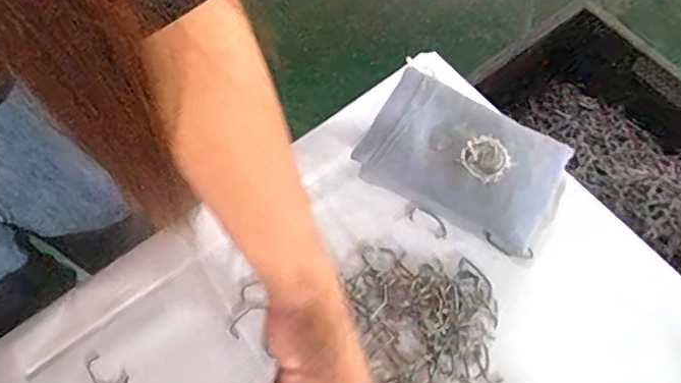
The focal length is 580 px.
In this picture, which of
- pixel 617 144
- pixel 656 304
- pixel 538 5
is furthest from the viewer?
pixel 538 5

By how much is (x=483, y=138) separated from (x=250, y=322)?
9.75 inches

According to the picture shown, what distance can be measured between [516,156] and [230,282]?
10.26 inches

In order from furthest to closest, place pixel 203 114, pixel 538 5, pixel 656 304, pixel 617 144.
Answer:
pixel 538 5
pixel 617 144
pixel 656 304
pixel 203 114

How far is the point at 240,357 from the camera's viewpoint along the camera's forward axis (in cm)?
44.5

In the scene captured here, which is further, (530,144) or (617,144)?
(617,144)

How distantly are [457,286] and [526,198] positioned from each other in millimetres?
96

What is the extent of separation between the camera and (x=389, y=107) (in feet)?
1.690

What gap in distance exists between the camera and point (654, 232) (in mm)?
620

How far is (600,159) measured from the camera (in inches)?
25.54

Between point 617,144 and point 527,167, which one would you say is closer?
point 527,167

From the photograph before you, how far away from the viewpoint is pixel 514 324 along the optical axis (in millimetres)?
482

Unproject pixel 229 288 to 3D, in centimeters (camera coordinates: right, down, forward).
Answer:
(-9.0, 7.9, 46.5)

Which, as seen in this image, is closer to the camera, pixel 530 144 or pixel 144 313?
pixel 144 313

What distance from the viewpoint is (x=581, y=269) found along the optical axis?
0.507m

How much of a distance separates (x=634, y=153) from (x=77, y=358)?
58.1cm

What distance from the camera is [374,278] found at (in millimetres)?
483

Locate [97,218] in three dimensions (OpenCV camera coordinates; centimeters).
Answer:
(-20.8, 2.3, 48.3)

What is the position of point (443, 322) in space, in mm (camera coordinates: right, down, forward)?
(80, 103, 467)

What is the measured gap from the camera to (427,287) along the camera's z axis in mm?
480

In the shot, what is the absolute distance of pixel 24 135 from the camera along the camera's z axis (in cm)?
35.5

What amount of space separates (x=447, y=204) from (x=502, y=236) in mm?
52
